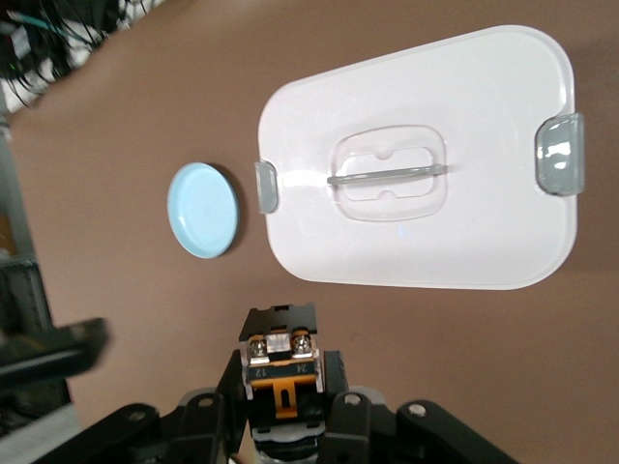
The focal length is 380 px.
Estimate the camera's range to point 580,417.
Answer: 462 mm
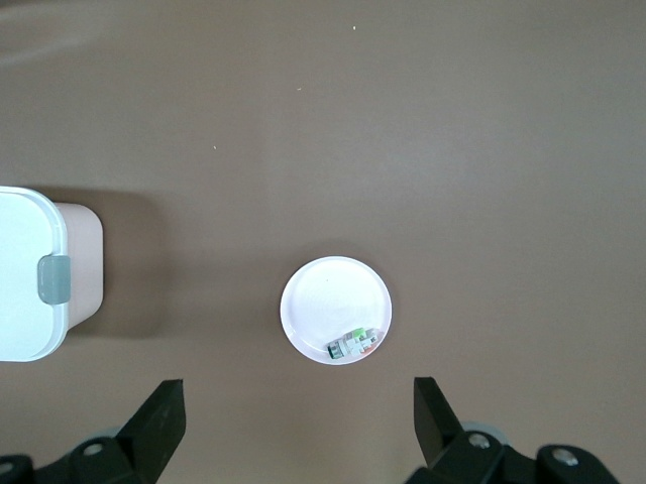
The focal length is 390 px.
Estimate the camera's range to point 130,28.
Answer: 629 mm
